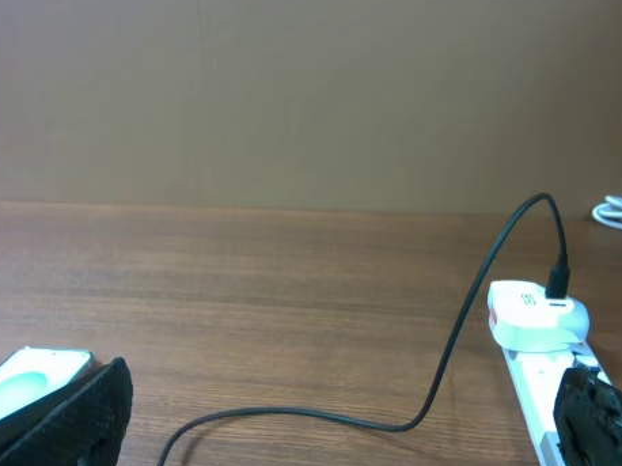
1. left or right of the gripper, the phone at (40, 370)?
left
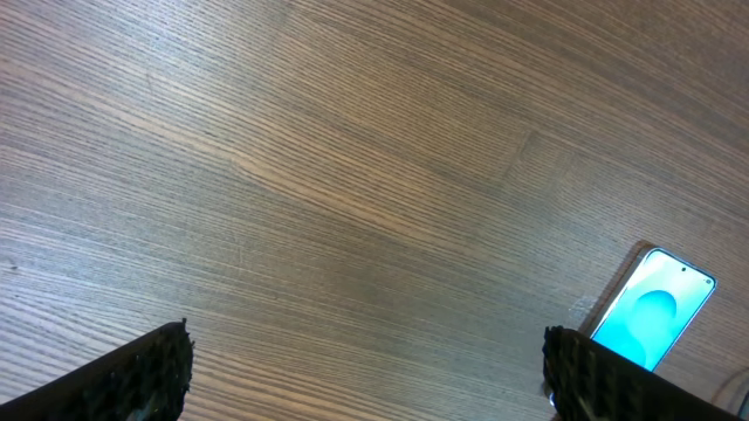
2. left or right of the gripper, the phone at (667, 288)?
right
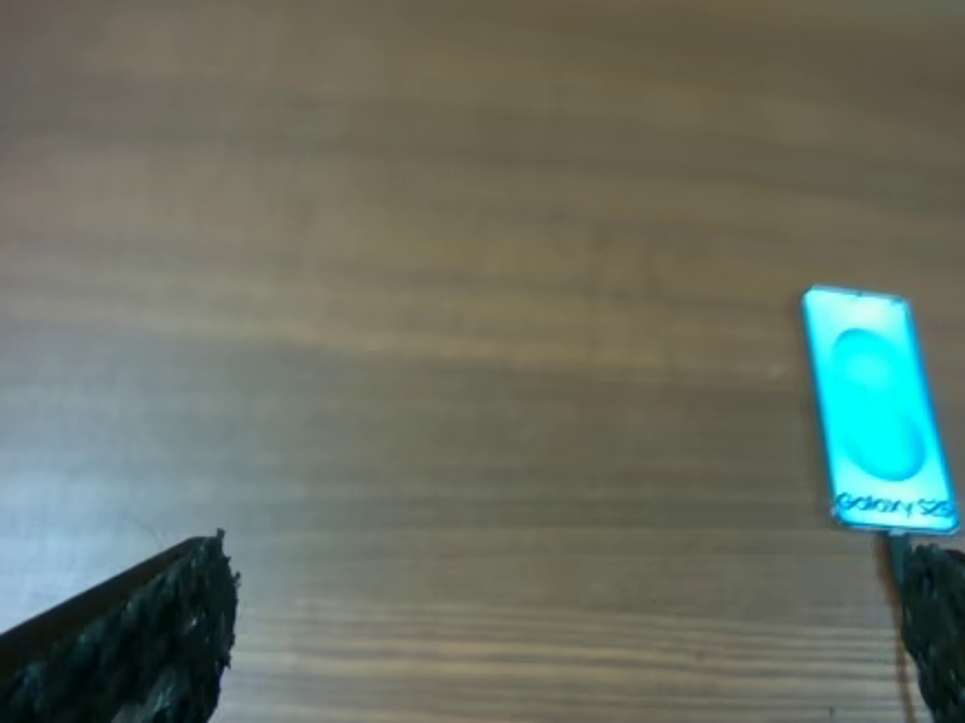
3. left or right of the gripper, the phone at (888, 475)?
right
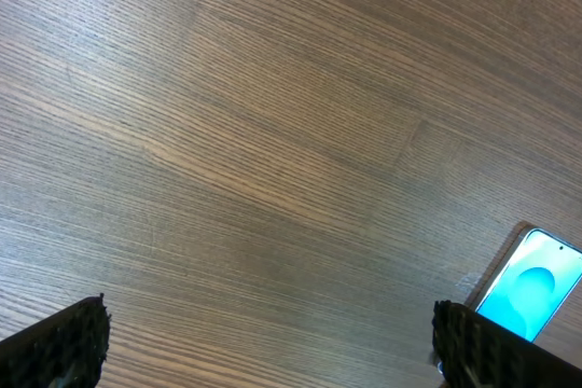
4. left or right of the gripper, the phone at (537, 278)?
right
